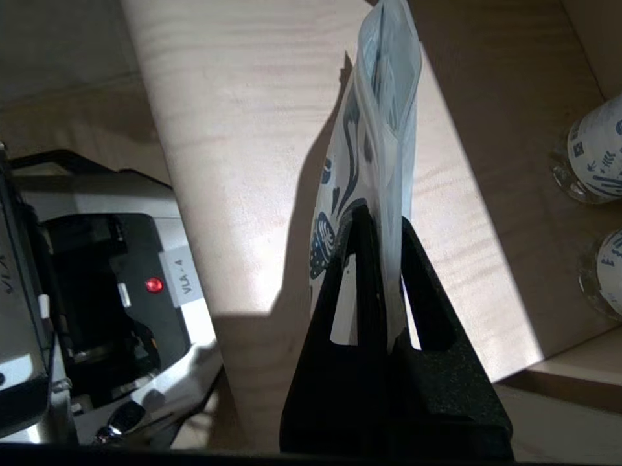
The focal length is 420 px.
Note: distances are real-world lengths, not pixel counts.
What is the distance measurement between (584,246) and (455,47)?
19.0 cm

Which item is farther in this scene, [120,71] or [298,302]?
[120,71]

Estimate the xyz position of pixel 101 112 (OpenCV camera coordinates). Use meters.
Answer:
(-0.512, -0.297, 1.056)

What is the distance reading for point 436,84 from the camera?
322 mm

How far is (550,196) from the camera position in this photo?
0.317 m

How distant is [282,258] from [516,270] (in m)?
0.173

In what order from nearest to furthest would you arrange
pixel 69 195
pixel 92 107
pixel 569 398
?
pixel 569 398 < pixel 69 195 < pixel 92 107

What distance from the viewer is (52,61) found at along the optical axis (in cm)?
107.2

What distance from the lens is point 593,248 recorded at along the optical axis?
0.990ft

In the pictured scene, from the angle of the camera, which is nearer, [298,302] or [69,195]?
[298,302]

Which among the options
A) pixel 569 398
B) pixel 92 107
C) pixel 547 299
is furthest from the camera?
pixel 92 107

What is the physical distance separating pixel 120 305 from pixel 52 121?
0.562m

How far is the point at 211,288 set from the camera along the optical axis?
28.0cm

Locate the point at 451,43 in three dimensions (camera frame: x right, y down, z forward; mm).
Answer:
(115, -155, 332)

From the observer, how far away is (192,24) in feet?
0.991

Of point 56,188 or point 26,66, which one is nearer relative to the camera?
point 56,188

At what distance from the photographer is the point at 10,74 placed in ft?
3.471

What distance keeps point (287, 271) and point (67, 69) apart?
107.7 cm

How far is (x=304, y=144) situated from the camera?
295 millimetres

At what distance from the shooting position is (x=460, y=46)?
333 millimetres

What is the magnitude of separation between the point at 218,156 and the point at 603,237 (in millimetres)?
291

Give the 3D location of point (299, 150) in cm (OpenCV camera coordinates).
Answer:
(-0.8, -5.8, 29.3)

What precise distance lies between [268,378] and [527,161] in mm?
254
